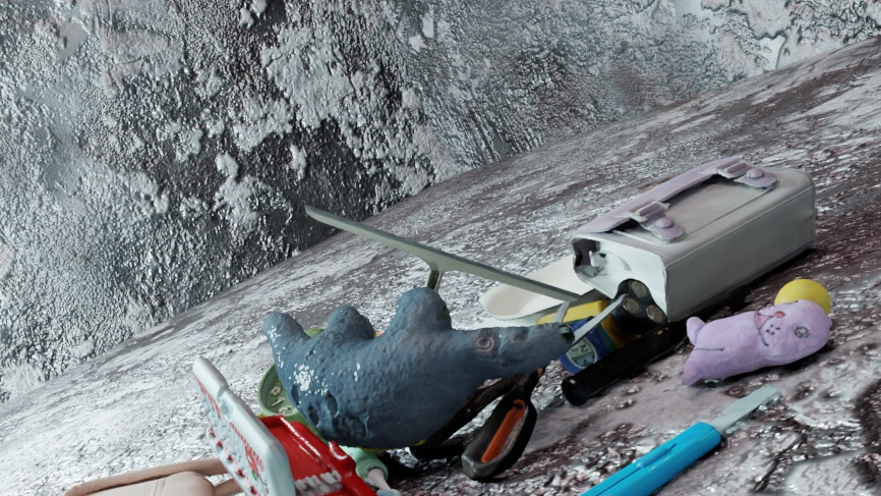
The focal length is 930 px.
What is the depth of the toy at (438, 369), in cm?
81.2
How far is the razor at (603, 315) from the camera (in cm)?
90.0
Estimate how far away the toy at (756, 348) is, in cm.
70.4
